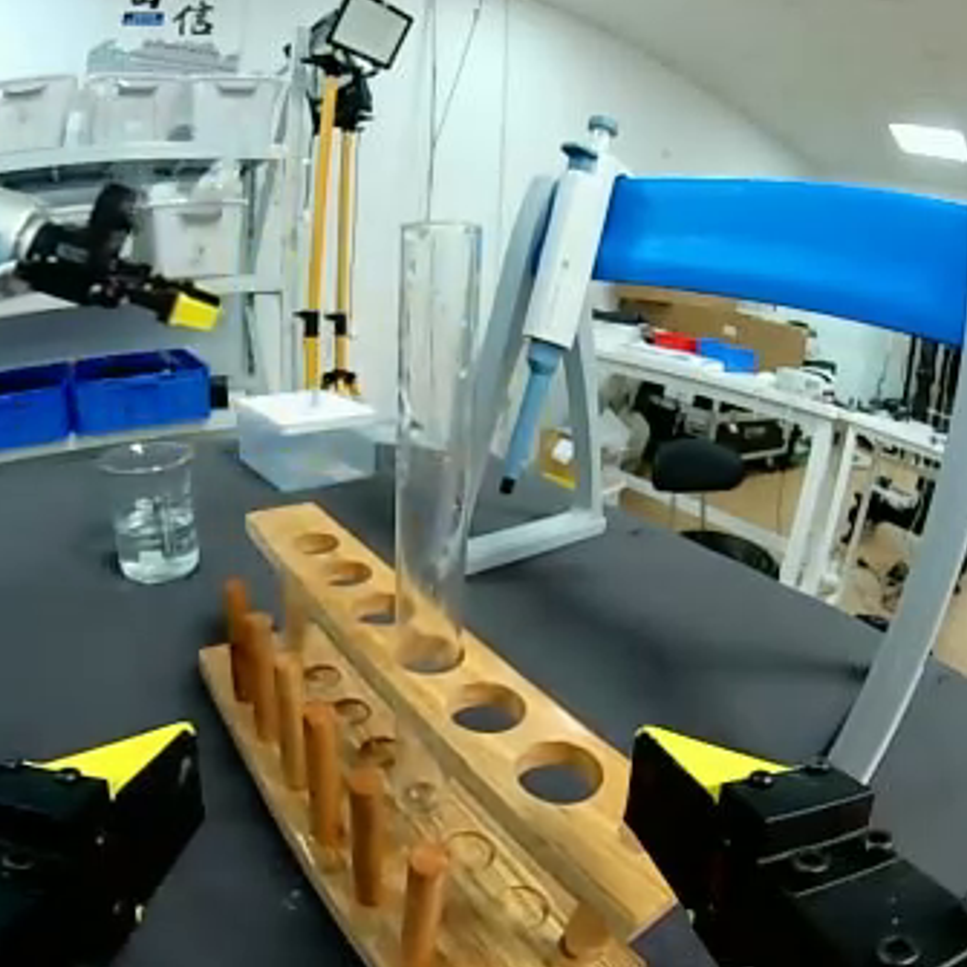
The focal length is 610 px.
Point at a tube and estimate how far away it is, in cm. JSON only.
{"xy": [443, 252], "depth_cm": 13.2}
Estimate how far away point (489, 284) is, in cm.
281.9
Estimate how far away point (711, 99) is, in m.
3.17
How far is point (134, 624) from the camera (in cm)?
33.8
